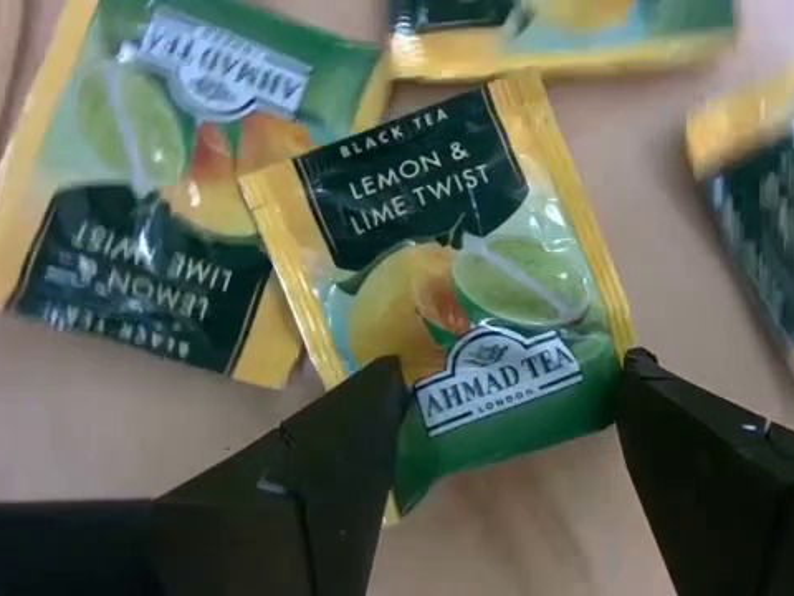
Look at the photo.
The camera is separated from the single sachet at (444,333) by 10 cm.
